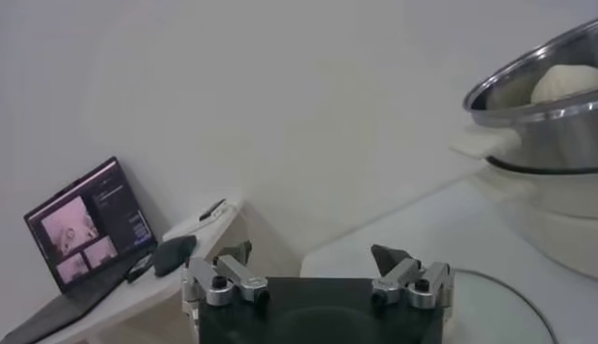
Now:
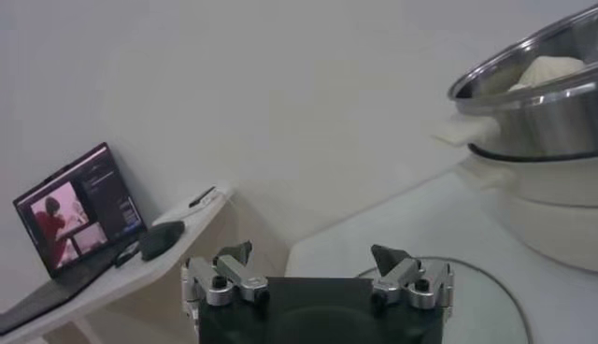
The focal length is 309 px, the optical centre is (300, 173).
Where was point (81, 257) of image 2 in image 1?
[92, 271]
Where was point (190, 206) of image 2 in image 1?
[200, 219]
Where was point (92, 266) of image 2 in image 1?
[103, 281]
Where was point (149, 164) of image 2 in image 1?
[158, 177]
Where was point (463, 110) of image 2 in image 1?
[480, 122]
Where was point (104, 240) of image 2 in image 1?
[114, 254]
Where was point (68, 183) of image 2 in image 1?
[79, 197]
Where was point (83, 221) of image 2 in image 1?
[93, 235]
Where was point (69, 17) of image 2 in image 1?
[80, 34]
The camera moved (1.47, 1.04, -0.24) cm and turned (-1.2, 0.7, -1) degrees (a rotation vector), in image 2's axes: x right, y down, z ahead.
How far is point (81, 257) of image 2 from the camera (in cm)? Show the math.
Same point in image 1: (92, 271)
Lens distortion: small
Without the rotation = (92, 271) rotated by (1.2, -0.7, 1) degrees = (86, 261)
Parallax in x = 86 - 81 = 5 px, too small to triangulate
Depth by eye ≈ 82.1 cm
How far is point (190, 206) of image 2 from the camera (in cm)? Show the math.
Same point in image 1: (200, 219)
Lens distortion: small
Without the rotation = (200, 219) rotated by (1.2, -0.7, 1) degrees = (195, 211)
Parallax in x = 195 - 190 = 5 px, too small to triangulate
Depth by eye ≈ 70.8 cm
